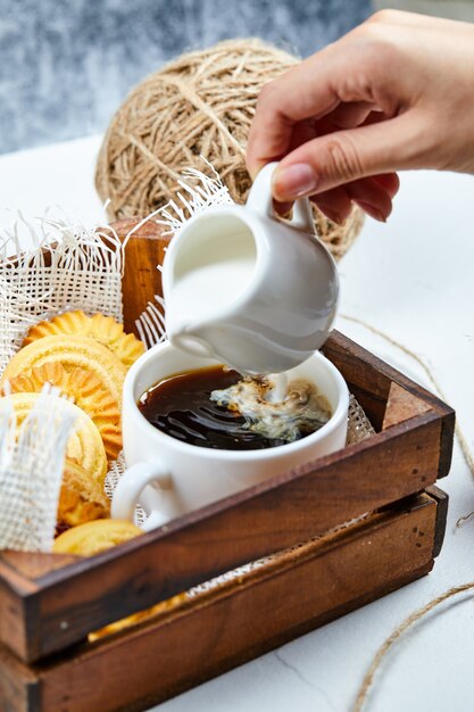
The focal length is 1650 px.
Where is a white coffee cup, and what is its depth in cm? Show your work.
Position in the image: (207, 468)
Opposite edges: (127, 465), (348, 406)
Apparent size = √((348 - 127)² + (465 - 406)²) = 229 px
True size ≈ 7.9 cm
Depth = focal length · true size / apparent size = 1650 · 7.9 / 229 = 56.9 cm
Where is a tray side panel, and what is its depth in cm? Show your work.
Position in the image: (229, 536)
Opposite edges: (7, 642), (437, 444)
Apparent size = √((437 - 7)² + (642 - 444)²) = 473 px
True size ≈ 15.2 cm
Depth = focal length · true size / apparent size = 1650 · 15.2 / 473 = 53.0 cm
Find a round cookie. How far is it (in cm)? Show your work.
Position in the image: (92, 331)
Opposite edges: (35, 324), (143, 346)
Apparent size = √((143 - 35)² + (346 - 324)²) = 110 px
True size ≈ 4.5 cm
Depth = focal length · true size / apparent size = 1650 · 4.5 / 110 = 67.5 cm
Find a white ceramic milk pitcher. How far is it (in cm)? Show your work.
Position in the image: (251, 286)
Opposite edges: (256, 372), (258, 174)
Apparent size = √((258 - 256)² + (372 - 174)²) = 198 px
True size ≈ 6.8 cm
Depth = focal length · true size / apparent size = 1650 · 6.8 / 198 = 56.7 cm
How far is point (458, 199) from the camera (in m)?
0.96
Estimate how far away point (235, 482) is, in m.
0.56
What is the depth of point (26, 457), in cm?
53.0
